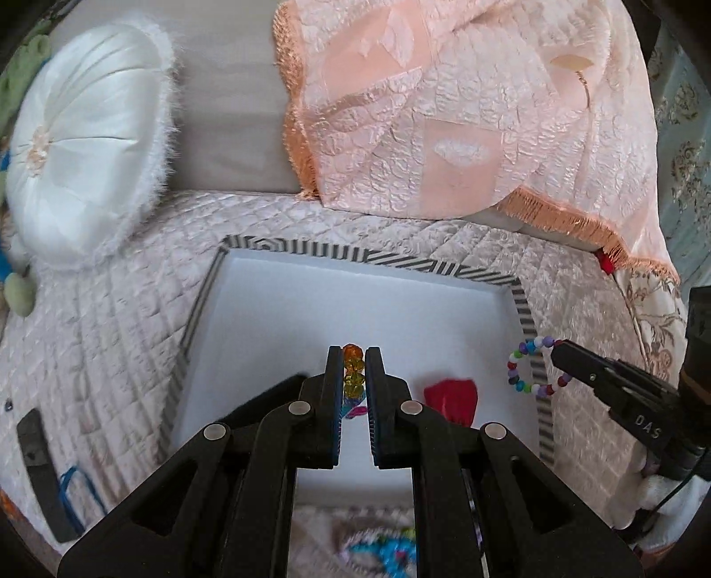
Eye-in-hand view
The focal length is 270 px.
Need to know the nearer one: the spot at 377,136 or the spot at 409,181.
the spot at 377,136

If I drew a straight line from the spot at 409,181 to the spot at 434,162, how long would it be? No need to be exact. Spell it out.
four centimetres

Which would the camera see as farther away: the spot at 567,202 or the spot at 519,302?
the spot at 567,202

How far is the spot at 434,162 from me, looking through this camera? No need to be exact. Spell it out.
thirty-one centimetres

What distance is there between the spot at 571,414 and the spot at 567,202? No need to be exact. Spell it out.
thirty-one centimetres

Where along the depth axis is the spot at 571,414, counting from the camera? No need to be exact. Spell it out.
twenty-two centimetres

